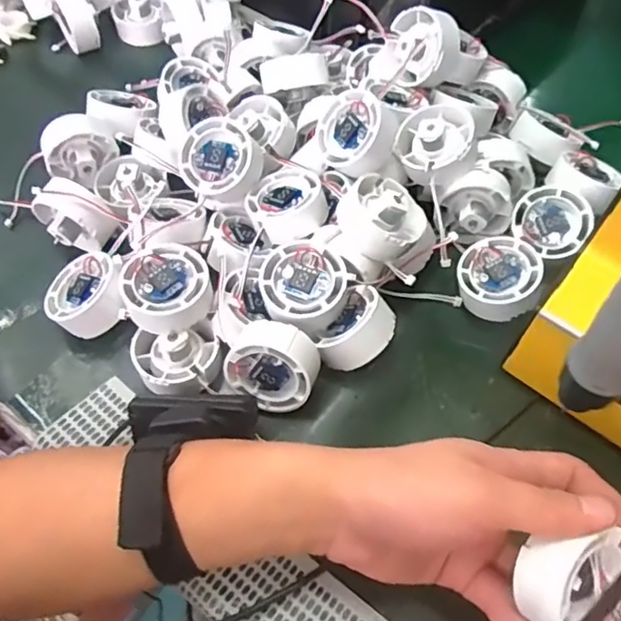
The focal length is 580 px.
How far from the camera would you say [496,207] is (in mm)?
423

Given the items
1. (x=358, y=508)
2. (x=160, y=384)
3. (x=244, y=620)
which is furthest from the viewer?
(x=160, y=384)

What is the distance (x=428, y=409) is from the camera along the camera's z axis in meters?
0.372

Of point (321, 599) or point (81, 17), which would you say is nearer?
point (321, 599)

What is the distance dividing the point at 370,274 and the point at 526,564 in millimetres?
195

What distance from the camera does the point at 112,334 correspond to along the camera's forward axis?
0.394m

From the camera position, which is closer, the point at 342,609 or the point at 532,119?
the point at 342,609

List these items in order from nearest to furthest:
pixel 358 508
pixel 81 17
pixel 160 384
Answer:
pixel 358 508
pixel 160 384
pixel 81 17

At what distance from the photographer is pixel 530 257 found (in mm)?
390

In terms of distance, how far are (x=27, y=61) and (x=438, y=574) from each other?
58.6cm

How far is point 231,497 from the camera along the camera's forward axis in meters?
0.272

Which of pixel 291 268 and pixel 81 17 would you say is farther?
pixel 81 17

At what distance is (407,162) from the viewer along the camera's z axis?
409 millimetres

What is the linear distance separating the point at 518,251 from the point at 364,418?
0.155 m

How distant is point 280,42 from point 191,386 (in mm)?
315

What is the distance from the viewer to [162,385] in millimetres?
361

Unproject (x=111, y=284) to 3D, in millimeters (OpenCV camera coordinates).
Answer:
(-126, -16, 366)

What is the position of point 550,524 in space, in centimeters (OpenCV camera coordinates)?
(9.7, 8.6, 23.4)

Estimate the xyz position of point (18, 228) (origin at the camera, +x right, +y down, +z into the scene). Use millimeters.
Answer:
(-229, -64, 455)

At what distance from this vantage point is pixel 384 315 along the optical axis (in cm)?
35.6

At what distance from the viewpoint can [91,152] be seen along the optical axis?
44.7 cm

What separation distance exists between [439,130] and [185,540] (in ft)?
0.997

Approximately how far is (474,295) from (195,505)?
8.86 inches
